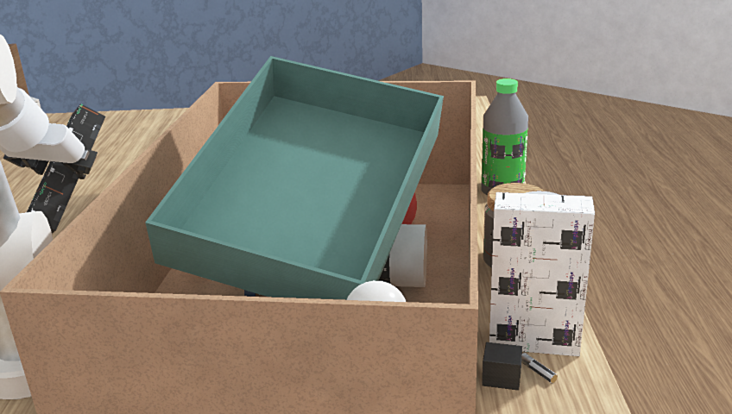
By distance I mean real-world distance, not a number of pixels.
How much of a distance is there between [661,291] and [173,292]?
189.2 centimetres

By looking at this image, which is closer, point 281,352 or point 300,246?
point 281,352

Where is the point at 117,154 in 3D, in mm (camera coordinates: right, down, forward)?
(-454, -95, 1368)

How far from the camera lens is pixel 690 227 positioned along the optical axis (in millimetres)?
2770

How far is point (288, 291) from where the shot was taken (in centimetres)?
75.5

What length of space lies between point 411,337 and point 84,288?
361 millimetres

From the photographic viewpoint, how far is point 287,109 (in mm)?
989

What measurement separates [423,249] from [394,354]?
0.279 metres

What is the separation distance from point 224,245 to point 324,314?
0.590ft

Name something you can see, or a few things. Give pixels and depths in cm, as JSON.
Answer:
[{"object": "box", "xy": [540, 271], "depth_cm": 75.3}, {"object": "block", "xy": [501, 366], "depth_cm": 73.7}]

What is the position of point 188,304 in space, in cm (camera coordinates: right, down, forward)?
(-14.5, 8.0, 61.3)

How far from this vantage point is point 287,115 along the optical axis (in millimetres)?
980

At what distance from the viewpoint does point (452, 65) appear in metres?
4.769

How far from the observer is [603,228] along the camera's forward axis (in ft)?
9.163

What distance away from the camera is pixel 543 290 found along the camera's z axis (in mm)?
762

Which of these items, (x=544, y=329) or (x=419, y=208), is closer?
(x=544, y=329)

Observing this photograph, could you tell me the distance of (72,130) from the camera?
3.471 ft

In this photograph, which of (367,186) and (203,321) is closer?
(203,321)
